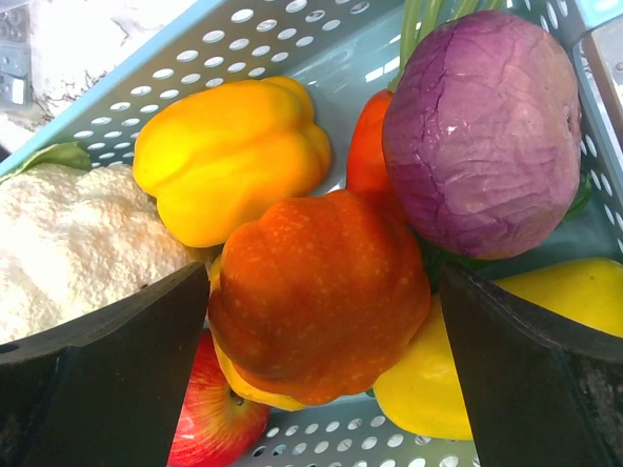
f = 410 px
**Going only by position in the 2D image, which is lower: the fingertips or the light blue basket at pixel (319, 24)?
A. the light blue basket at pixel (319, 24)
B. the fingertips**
B

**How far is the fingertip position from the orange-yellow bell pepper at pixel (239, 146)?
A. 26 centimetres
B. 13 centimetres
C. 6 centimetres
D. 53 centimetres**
C

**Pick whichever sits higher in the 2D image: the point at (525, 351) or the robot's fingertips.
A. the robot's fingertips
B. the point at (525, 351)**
A

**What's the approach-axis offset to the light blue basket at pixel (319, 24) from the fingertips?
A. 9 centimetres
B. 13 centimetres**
A

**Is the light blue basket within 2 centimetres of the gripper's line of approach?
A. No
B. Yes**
A

